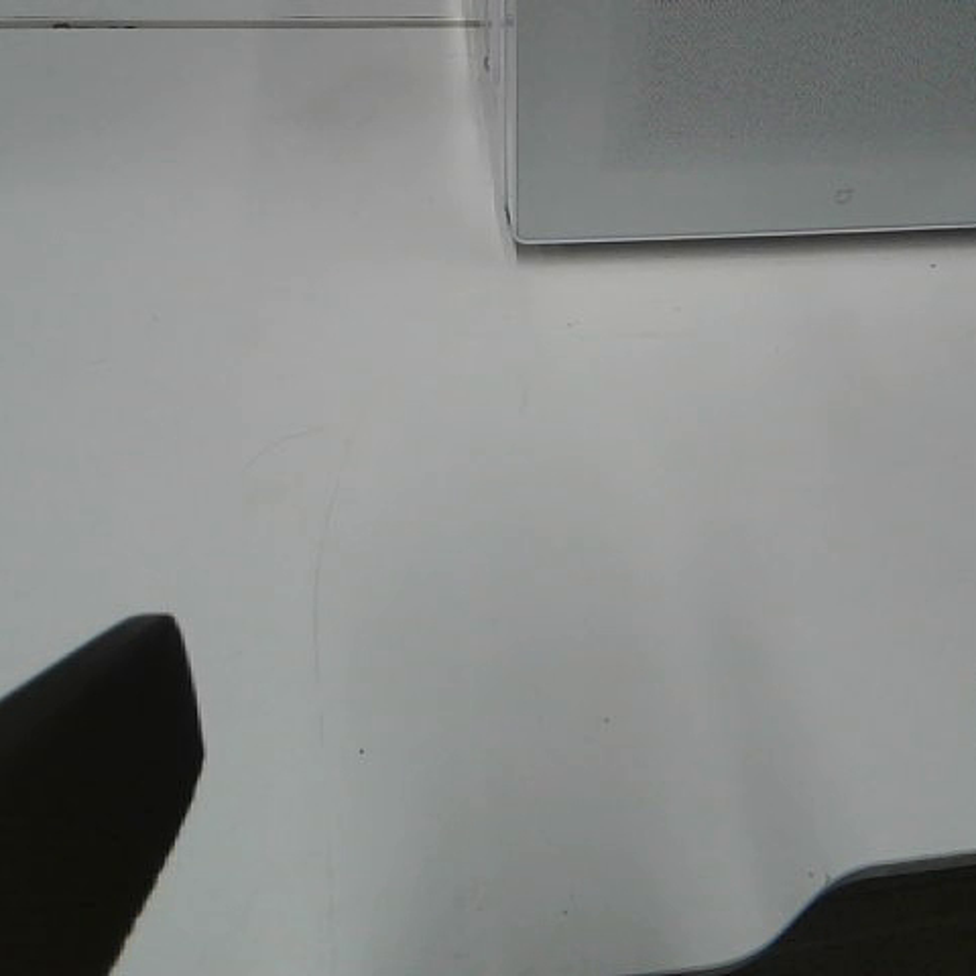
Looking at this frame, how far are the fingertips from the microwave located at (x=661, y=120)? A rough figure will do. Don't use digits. Thirty-eight centimetres
